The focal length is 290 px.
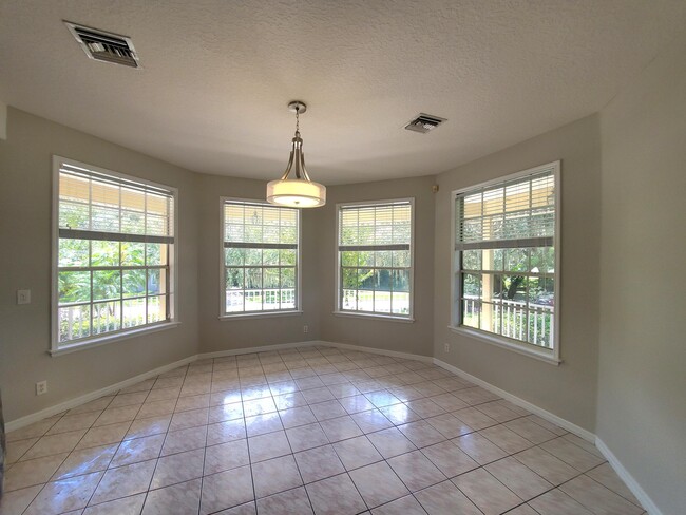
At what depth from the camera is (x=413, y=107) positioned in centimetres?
234

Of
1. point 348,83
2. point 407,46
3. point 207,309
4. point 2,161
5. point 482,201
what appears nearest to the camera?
point 407,46

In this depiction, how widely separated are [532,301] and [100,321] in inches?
176

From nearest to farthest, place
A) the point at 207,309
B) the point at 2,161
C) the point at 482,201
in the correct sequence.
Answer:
1. the point at 2,161
2. the point at 482,201
3. the point at 207,309

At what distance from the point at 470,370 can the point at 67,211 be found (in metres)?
4.67

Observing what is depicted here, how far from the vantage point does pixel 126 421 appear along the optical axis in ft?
8.57

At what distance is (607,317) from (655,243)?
2.43 ft

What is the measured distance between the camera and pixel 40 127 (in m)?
2.59

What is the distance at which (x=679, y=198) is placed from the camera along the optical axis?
1615 millimetres

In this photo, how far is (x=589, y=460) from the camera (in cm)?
218

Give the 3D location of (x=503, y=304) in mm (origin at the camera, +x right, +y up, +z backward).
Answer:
(1778, -519, -3234)

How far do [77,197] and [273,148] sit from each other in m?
2.00

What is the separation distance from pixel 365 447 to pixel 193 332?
118 inches

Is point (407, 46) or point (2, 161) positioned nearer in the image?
point (407, 46)

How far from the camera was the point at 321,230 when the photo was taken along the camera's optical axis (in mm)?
4867

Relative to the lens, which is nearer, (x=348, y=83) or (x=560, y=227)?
(x=348, y=83)

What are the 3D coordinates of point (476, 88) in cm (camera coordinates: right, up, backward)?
(94, 119, -206)

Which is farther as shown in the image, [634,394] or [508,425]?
[508,425]

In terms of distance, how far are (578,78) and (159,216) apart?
14.3 ft

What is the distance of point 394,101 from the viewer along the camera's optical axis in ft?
7.43

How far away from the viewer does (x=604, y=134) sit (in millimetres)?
2303

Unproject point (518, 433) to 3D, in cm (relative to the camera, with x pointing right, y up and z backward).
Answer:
(151, -151, -251)

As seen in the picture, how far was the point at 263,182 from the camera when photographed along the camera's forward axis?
15.0 ft
